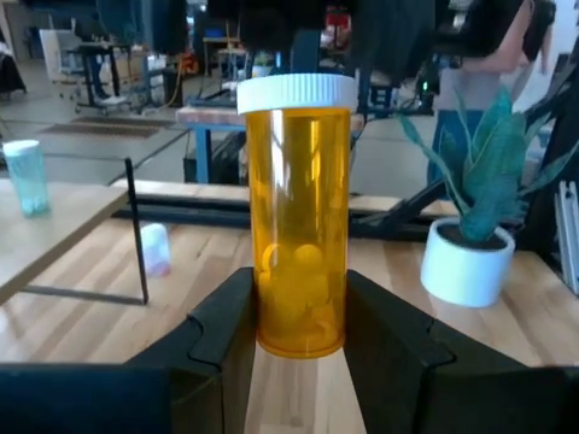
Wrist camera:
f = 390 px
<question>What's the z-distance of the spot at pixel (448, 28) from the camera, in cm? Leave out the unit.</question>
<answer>15.2</answer>
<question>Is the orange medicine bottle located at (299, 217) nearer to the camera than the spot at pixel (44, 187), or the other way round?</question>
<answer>orange medicine bottle located at (299, 217)</answer>
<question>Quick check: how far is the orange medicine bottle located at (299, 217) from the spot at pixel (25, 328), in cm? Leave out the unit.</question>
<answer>45.6</answer>
